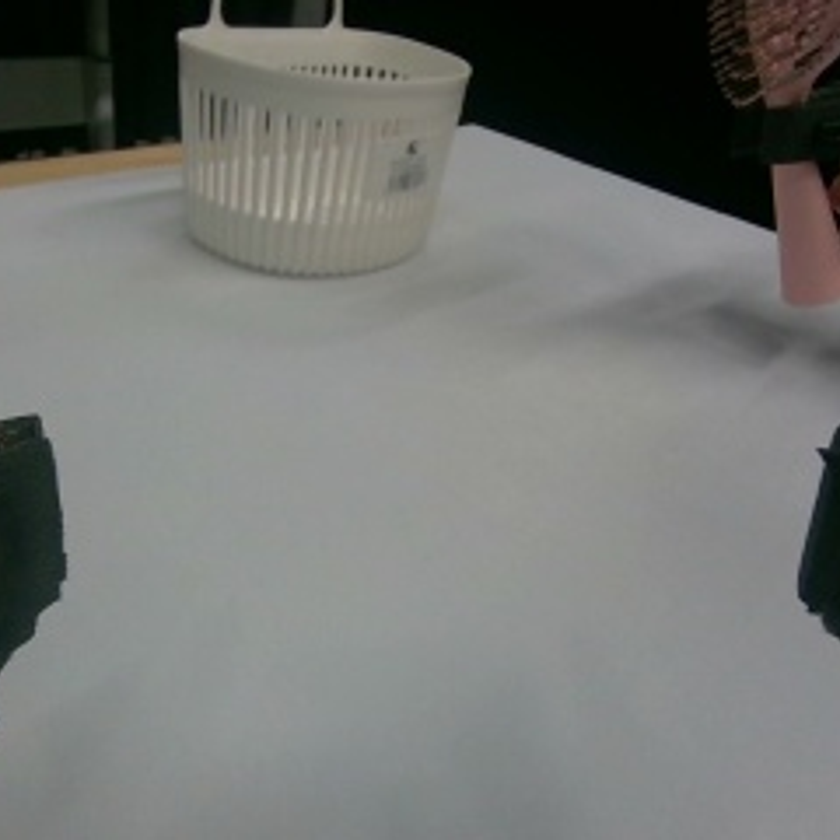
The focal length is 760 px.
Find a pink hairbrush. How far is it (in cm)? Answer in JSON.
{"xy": [775, 40], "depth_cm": 30.8}
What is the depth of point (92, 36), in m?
1.713
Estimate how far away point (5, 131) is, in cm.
175.2
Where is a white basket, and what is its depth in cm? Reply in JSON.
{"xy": [316, 106], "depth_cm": 34.4}
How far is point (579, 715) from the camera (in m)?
0.205
